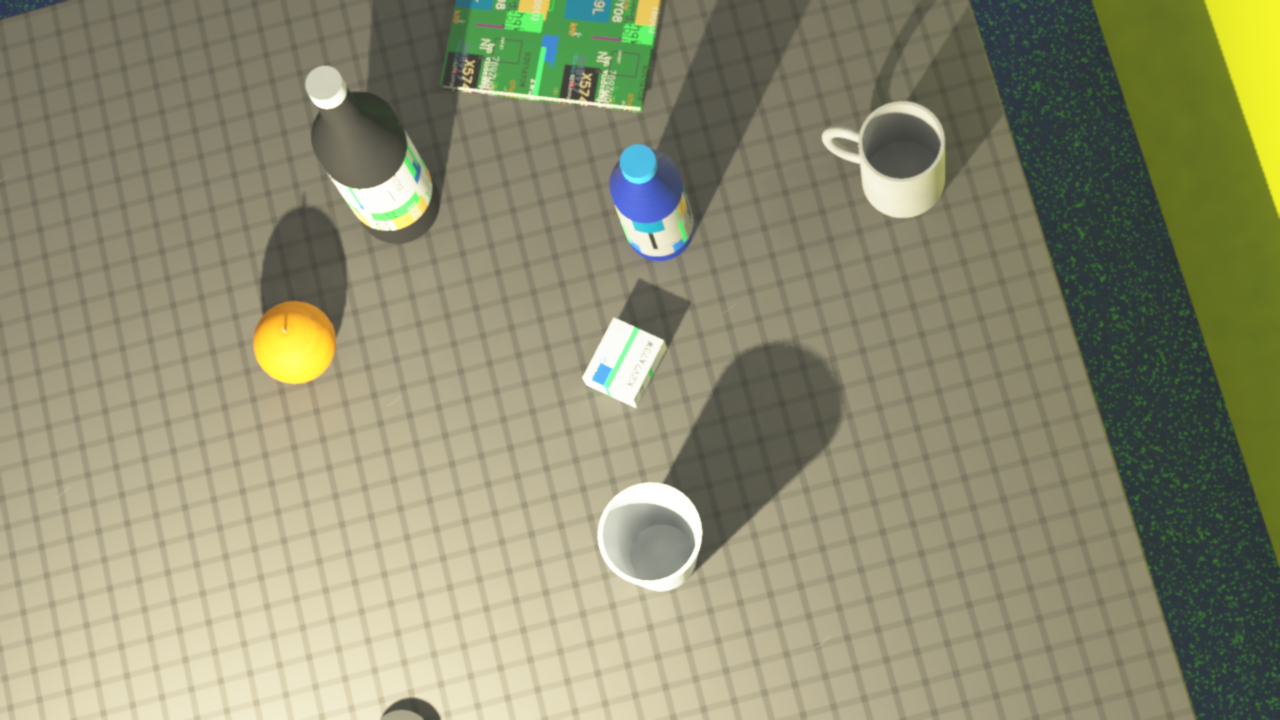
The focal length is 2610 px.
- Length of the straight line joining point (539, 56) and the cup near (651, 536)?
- ~0.46 meters
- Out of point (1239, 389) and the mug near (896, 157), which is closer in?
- the mug near (896, 157)
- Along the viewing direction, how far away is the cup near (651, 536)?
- ~2.27 meters
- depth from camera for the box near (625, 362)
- ~2.30 meters
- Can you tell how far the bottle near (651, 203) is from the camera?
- ~2.21 meters
